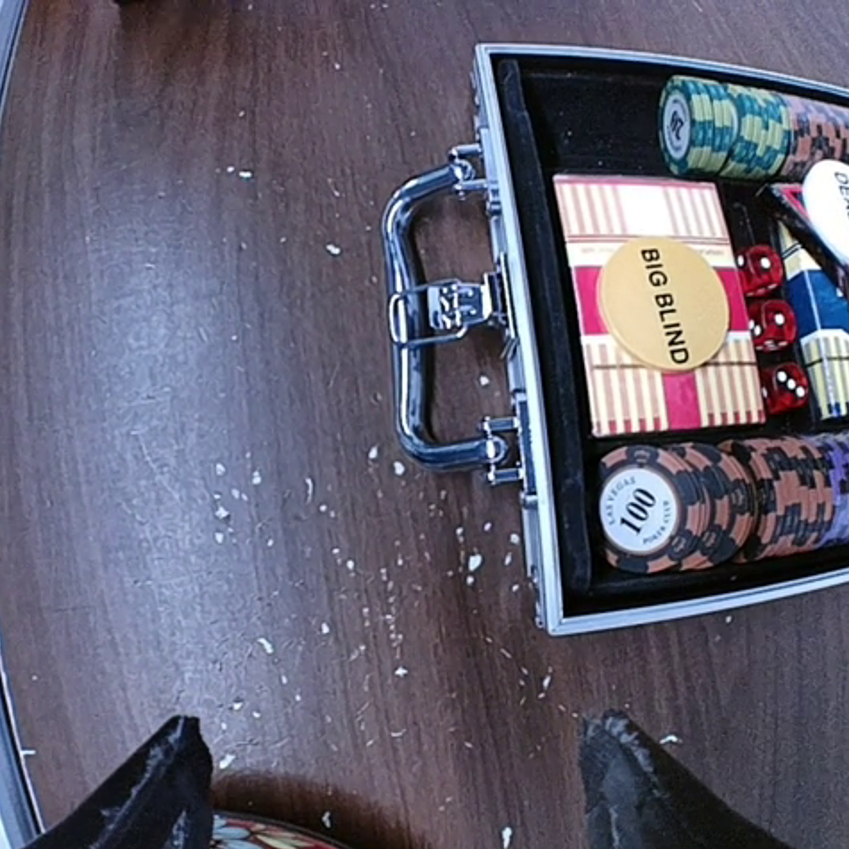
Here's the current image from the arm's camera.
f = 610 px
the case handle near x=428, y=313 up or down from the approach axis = up
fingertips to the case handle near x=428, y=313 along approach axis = 132 millimetres
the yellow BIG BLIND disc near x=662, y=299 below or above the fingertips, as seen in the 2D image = above
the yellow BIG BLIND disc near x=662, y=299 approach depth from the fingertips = 118 millimetres
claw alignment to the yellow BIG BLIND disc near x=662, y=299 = 86 millimetres right and 52 millimetres up
